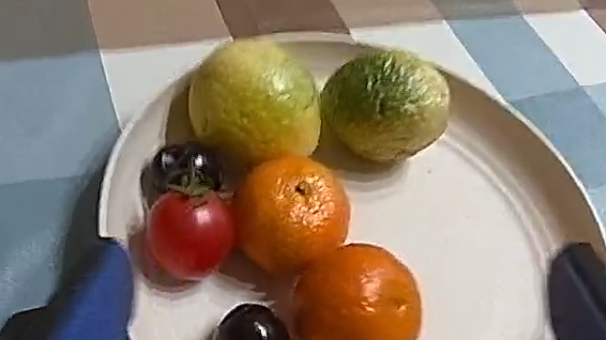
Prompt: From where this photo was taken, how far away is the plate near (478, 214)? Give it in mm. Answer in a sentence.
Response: The estimated depth of the plate near (478, 214) from the camera is 279 millimetres.

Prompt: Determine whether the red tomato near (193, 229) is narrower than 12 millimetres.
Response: no

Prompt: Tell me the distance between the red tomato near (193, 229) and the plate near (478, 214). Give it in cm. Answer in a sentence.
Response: Measured point to point, the red tomato near (193, 229) and the plate near (478, 214) are 13.2 centimetres apart.

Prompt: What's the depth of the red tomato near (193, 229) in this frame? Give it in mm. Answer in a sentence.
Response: From the lens, the red tomato near (193, 229) is about 204 millimetres away.

